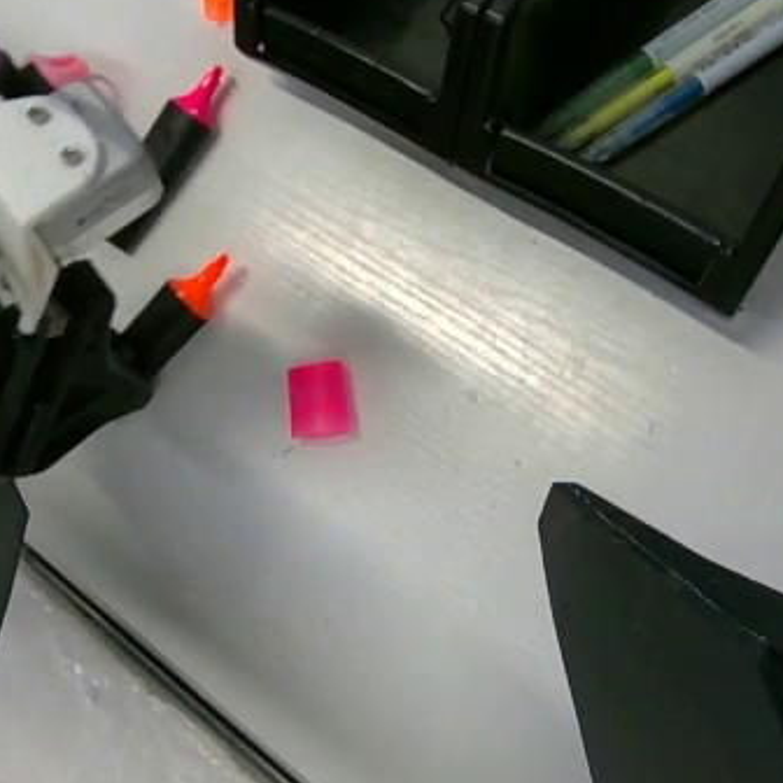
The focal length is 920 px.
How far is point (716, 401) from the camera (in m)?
0.336
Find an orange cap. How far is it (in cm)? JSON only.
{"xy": [194, 290], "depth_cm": 42.1}
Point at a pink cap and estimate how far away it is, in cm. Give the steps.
Pixel: (320, 388)
Edge pixels: (316, 362), (325, 438)
Span in pixels = √((325 − 316)² + (438 − 362)²) = 77 px
Actual span ≈ 3.3 cm
Depth = focal length × actual span ÷ span in pixels = 920 × 3.3 ÷ 77 = 39.4 cm
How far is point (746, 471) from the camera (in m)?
0.329
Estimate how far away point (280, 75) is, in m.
0.430
